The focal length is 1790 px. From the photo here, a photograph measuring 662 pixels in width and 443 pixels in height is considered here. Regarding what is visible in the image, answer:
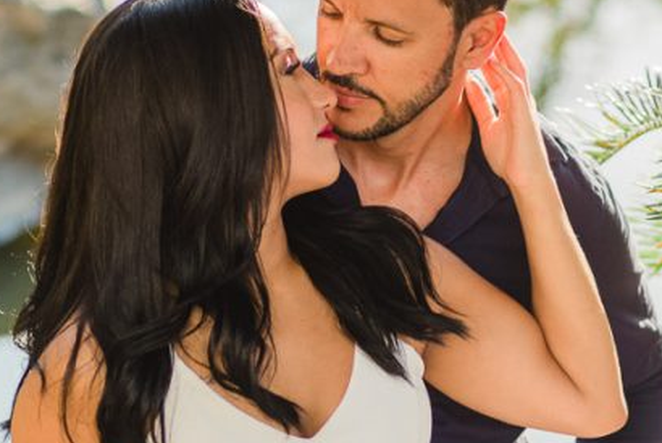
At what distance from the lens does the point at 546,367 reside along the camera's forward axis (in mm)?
2944

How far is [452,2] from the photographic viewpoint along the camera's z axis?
323cm

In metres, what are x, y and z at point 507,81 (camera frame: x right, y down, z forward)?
(0.29, -0.23, 3.00)

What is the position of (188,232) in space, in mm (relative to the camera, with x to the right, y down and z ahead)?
(-212, 16, 2664)

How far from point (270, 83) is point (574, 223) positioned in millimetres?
861

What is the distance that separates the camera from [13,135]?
7.44 metres

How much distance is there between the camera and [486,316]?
116 inches

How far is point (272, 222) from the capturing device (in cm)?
279

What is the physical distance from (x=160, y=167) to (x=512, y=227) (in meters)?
0.91

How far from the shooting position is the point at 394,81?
127 inches

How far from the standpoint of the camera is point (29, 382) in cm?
259

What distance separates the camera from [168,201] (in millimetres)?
2649

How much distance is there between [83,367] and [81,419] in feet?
0.25

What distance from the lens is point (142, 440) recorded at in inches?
100

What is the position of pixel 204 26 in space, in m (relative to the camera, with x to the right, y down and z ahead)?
(-0.18, -0.28, 2.59)

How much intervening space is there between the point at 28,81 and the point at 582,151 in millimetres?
4384

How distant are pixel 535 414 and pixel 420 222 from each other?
482mm

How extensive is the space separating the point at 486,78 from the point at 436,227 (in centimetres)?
34
